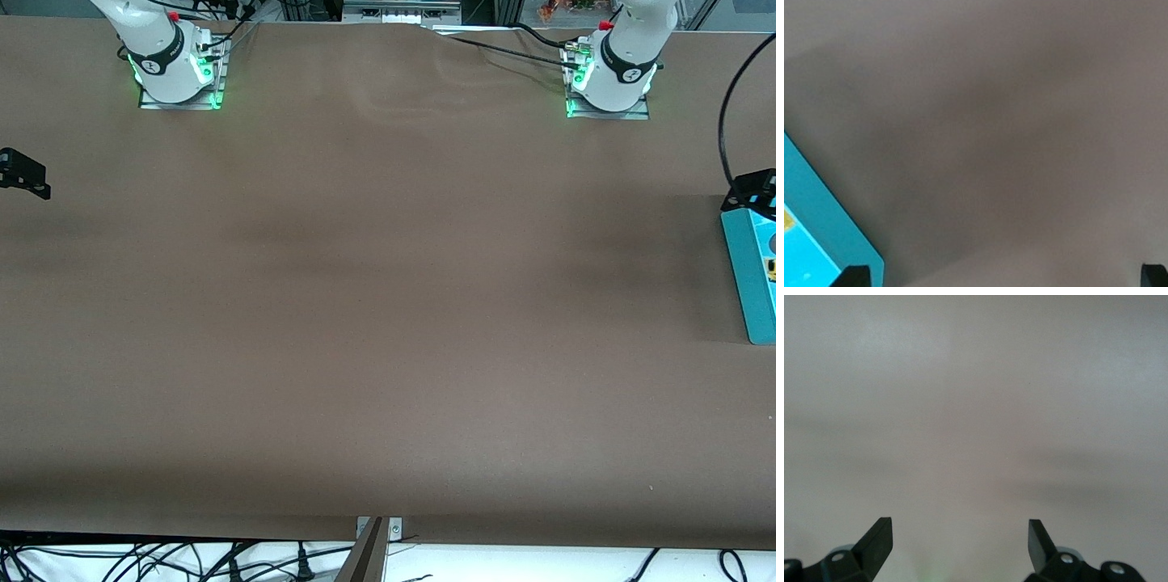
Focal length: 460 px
hmm, the tray seen at (787, 154)... left of my hand or right? -> left
Along the gripper's axis, how far is the tray seen at (787, 154) ahead of the jaws? -> 345 millimetres
